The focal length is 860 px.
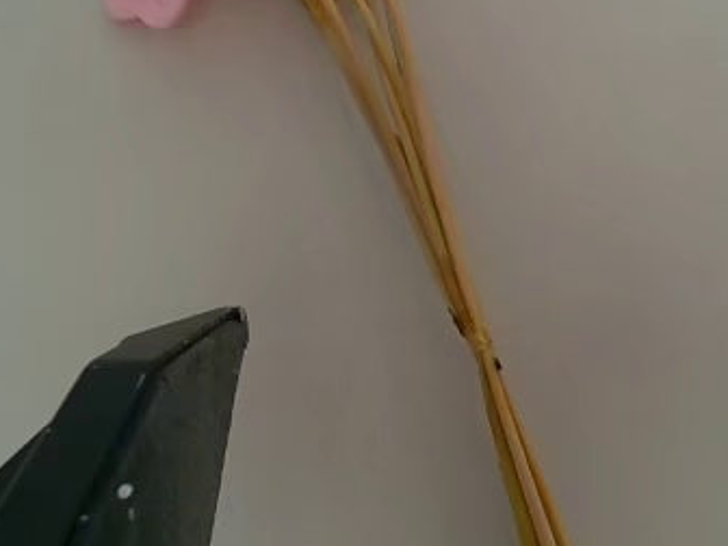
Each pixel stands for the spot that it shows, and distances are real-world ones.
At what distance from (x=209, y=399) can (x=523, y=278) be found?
0.087 m

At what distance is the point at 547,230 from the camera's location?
0.544ft

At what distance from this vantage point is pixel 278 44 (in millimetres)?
183

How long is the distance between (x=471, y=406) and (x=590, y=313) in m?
0.029

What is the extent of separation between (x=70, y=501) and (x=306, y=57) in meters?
0.134

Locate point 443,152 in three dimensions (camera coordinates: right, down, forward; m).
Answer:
(0.016, -0.025, 0.173)

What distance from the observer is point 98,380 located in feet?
0.252

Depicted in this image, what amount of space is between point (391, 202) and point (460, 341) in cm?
3.2

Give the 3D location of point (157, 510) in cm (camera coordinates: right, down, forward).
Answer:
(-1.8, 2.1, 7.5)

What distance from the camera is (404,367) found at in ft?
0.519

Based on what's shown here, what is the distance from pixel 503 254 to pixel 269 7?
0.247ft

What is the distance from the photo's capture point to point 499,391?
0.156 metres

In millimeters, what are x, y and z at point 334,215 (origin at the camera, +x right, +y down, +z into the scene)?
(-6, -11, 170)

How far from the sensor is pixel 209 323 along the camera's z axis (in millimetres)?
95

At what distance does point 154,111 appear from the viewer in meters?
0.181

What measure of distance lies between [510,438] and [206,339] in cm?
7.8

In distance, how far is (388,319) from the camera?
161 millimetres

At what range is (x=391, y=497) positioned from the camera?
0.151 metres
